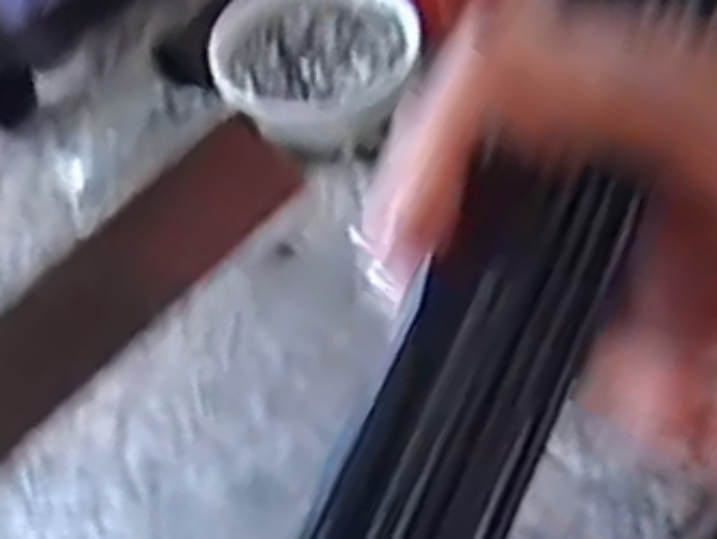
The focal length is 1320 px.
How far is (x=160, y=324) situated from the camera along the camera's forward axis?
0.43 metres

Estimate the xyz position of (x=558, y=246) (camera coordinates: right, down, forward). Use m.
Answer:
(0.035, -0.004, 0.228)

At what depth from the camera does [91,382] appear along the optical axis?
0.42 m

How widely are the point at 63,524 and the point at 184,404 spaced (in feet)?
0.17

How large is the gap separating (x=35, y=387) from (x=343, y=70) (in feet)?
0.50

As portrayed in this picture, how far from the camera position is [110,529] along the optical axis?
15.02 inches

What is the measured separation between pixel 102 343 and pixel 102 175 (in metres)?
0.07

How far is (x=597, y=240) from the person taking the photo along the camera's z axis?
8.96 inches

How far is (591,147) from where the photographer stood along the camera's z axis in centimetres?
21.7

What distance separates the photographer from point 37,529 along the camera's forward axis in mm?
386

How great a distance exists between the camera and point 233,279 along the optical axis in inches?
17.22

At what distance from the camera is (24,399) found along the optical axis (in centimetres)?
41.8

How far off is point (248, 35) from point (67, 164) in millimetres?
80

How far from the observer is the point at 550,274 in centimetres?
23.1

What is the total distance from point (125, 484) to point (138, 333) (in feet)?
0.19

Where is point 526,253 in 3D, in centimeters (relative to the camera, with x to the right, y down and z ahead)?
(2.9, -0.3, 22.9)

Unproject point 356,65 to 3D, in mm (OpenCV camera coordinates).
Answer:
(0, -72, 470)
